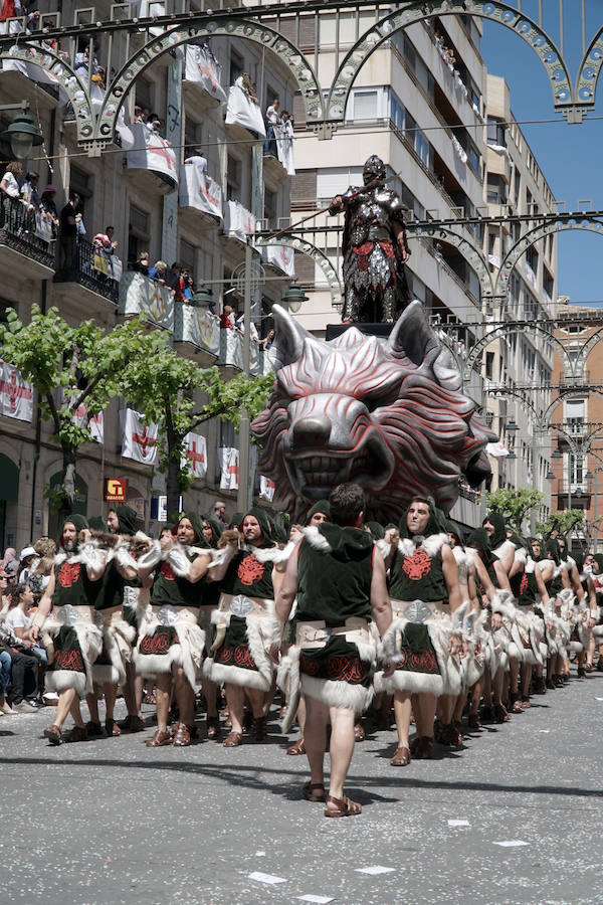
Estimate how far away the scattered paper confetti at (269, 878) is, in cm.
539.1
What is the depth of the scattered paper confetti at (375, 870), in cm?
555.9
